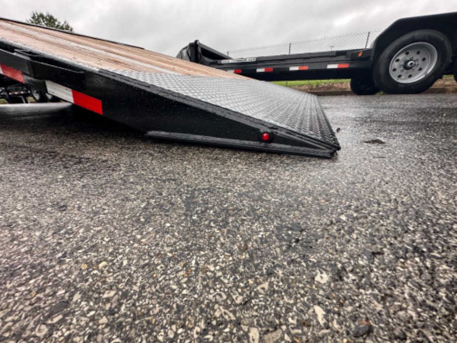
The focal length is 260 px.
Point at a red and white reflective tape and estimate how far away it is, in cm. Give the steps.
Location: (75, 97)
Endpoints: (46, 85), (102, 109)
Apparent span = sqrt((102 - 46)^2 + (109 - 85)^2) = 61 px
Physical span ≈ 19.9 cm
Depth = focal length * physical span / apparent span = 260 * 19.9 / 61 = 84.8 cm
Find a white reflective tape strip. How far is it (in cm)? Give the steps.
Location: (59, 91)
Endpoints: (45, 82), (74, 100)
Apparent span = sqrt((74 - 45)^2 + (100 - 82)^2) = 34 px
Physical span ≈ 11.1 cm
Depth = focal length * physical span / apparent span = 260 * 11.1 / 34 = 84.9 cm
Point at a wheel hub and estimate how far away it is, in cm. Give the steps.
Location: (413, 62)
Endpoints: (390, 76), (435, 48)
Apparent span = sqrt((435 - 390)^2 + (76 - 48)^2) = 53 px
Physical span ≈ 43.4 cm
Depth = focal length * physical span / apparent span = 260 * 43.4 / 53 = 212.9 cm
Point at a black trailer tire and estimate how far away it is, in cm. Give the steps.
Location: (413, 62)
Endpoints: (377, 84), (448, 41)
Apparent span = sqrt((448 - 377)^2 + (84 - 41)^2) = 83 px
Physical span ≈ 68.2 cm
Depth = focal length * physical span / apparent span = 260 * 68.2 / 83 = 213.6 cm
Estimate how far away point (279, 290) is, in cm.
46.5
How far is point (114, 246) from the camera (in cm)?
51.6
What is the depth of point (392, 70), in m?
2.172
